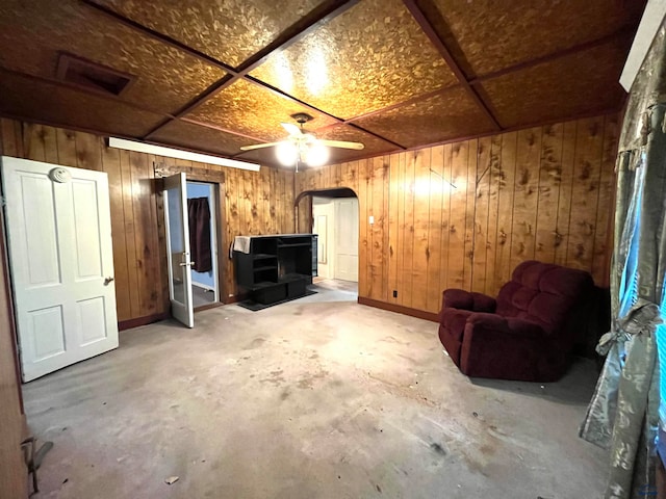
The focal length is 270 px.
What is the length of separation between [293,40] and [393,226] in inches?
118

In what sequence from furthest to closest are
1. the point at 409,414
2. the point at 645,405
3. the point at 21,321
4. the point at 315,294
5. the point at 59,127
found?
the point at 315,294 > the point at 59,127 > the point at 21,321 > the point at 409,414 > the point at 645,405

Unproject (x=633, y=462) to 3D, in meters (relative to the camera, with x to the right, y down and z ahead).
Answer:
(1.29, 0.92, 1.18)

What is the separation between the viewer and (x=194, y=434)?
179 centimetres

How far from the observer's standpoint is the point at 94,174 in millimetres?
2826

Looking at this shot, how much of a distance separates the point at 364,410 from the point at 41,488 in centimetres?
185

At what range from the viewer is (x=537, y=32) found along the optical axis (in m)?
1.54

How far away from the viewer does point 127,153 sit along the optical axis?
348 cm

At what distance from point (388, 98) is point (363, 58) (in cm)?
62

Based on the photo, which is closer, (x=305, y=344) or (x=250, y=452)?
(x=250, y=452)

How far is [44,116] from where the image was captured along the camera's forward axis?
2.76 metres

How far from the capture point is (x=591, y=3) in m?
1.33

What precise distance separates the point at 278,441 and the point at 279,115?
107 inches

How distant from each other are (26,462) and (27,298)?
1604 millimetres

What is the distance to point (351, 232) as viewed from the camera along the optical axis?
22.0 feet

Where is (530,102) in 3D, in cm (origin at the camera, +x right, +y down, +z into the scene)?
(175, -131, 243)

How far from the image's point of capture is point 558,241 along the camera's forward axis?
9.64 ft

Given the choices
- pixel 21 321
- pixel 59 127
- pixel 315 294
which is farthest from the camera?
pixel 315 294

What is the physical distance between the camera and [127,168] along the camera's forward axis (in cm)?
348

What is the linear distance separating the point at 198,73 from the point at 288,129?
2.54 ft

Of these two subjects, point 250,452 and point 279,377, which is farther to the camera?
point 279,377

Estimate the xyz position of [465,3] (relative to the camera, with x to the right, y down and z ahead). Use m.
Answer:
(0.65, -1.20, 1.34)

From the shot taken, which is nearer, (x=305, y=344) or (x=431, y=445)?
(x=431, y=445)
